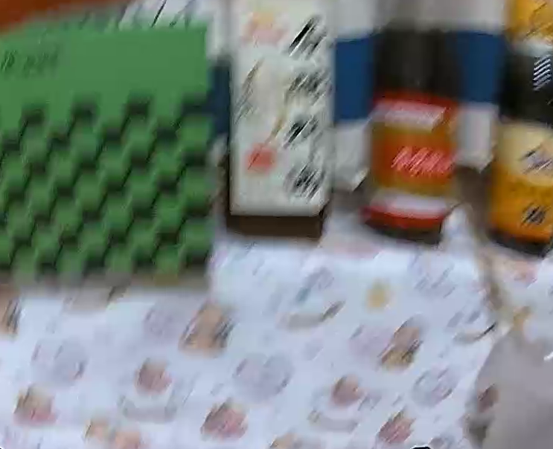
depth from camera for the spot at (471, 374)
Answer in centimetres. 31.0
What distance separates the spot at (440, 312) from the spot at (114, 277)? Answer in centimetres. 21.0
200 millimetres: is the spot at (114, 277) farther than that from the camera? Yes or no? Yes.
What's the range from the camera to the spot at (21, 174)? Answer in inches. 8.0
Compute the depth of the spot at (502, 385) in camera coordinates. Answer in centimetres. 27.9
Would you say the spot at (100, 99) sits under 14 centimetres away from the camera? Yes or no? No.
